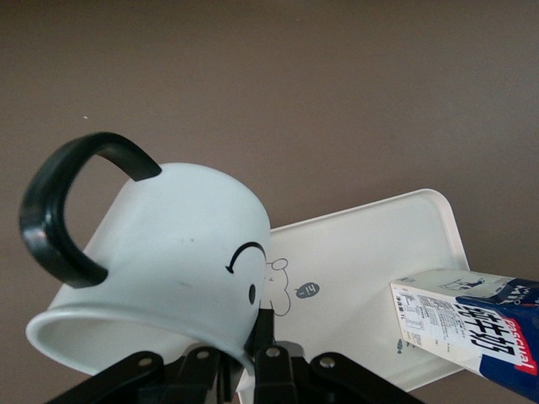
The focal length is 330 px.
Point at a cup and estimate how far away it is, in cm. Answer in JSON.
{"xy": [165, 279], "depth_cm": 12.1}
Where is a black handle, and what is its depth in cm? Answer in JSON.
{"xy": [49, 243], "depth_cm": 9.1}
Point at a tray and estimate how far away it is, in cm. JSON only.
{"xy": [333, 263], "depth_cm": 38.2}
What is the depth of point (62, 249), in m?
0.095
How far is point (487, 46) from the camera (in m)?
0.456
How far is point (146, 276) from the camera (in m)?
0.120
